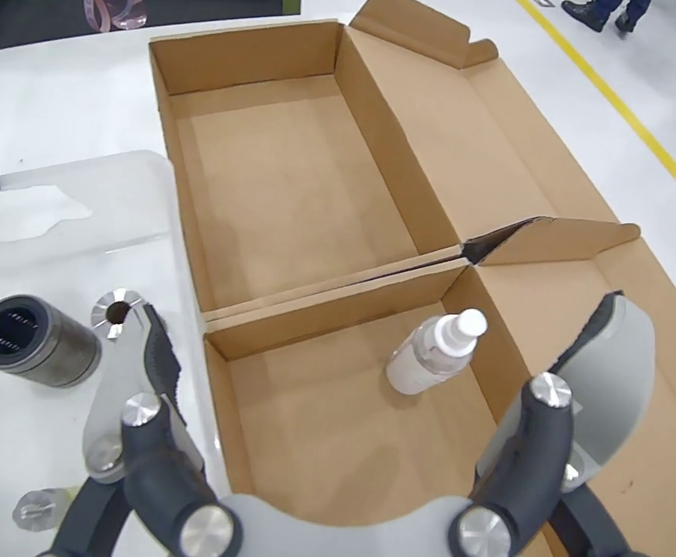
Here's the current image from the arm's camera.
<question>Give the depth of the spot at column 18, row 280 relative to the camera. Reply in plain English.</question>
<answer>It's 33.6 centimetres away.</answer>
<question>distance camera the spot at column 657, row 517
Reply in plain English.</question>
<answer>I'd say 24.3 centimetres.</answer>
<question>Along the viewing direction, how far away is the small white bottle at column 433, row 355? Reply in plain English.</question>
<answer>Approximately 22.5 centimetres.</answer>
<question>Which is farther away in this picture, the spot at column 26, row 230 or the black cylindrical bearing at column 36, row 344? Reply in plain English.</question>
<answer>The spot at column 26, row 230 is the farther one.</answer>
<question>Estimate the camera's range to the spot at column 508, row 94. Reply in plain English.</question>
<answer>The camera is 49.9 centimetres from the spot at column 508, row 94.</answer>
